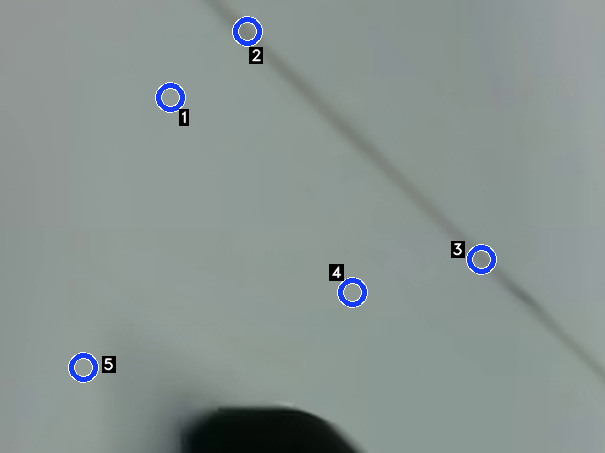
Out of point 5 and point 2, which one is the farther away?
Point 2

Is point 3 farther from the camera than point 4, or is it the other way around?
Point 3

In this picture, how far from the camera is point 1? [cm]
About 31.2 centimetres

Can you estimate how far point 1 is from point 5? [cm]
About 8.5 centimetres

